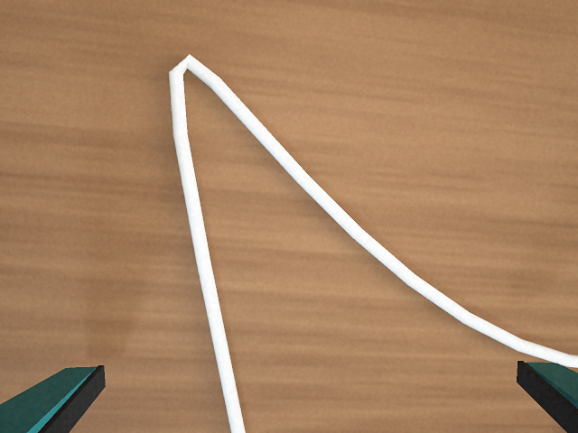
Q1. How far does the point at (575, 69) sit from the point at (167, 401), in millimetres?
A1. 139 millimetres

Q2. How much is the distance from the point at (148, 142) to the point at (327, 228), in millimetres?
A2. 49 millimetres

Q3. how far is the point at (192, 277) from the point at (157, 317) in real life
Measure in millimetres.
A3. 13 millimetres

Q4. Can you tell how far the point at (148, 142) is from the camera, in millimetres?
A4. 113 millimetres

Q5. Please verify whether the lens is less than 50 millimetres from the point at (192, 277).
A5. nope

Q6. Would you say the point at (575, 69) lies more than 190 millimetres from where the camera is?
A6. nope

